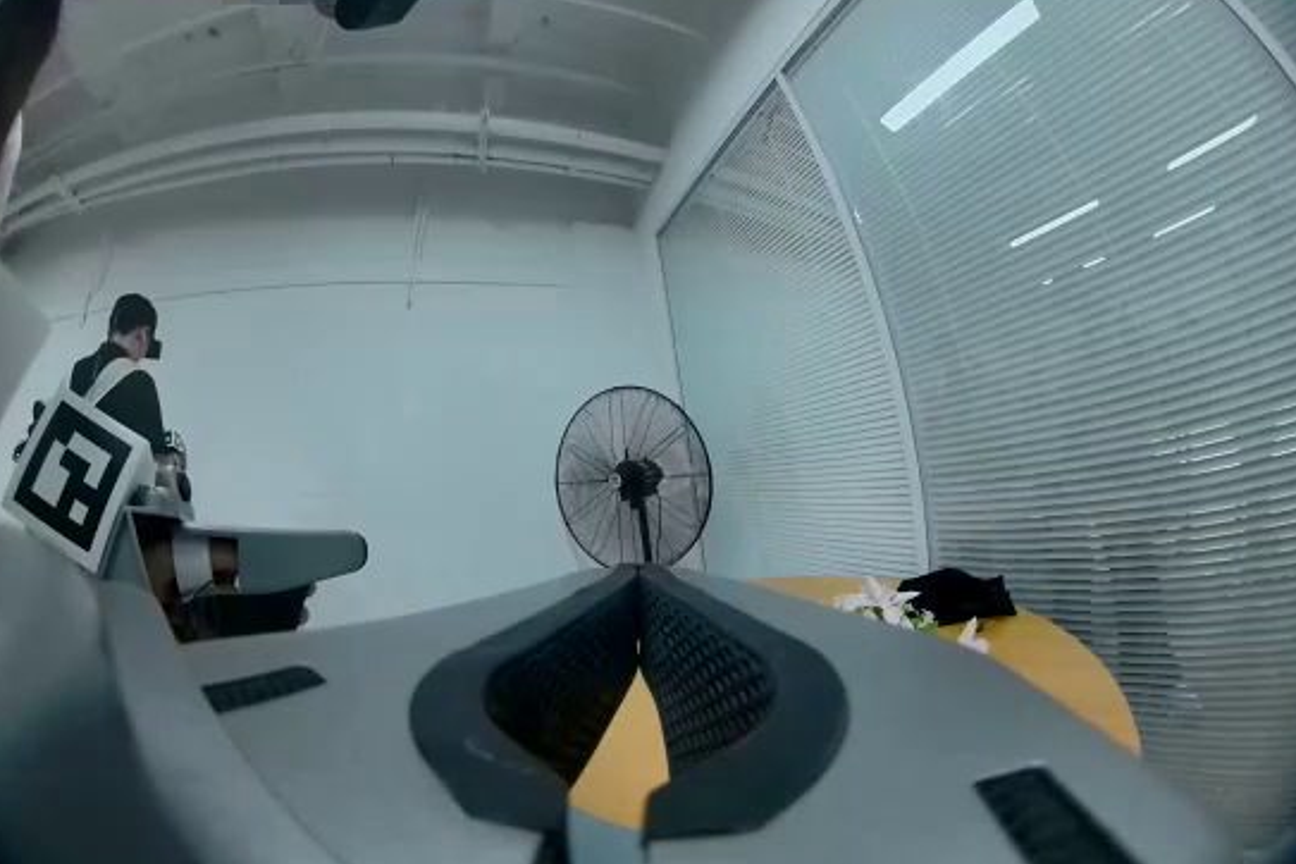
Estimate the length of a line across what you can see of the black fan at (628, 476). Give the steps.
Physical size ≈ 63.2 cm
Opposite edges: (557, 476), (710, 476)
Size in pixels = 710 − 557 = 153 px
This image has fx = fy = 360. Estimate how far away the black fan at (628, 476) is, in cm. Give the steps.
Depth = focal length × physical size / size in pixels = 360 × 63.2 / 153 = 148.7 cm
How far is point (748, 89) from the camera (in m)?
1.237
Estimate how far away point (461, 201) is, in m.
2.024
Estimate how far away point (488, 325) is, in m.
1.859
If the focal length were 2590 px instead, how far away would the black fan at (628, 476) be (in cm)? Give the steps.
Depth = focal length × physical size / size in pixels = 2590 × 63.2 / 153 = 1069.9 cm
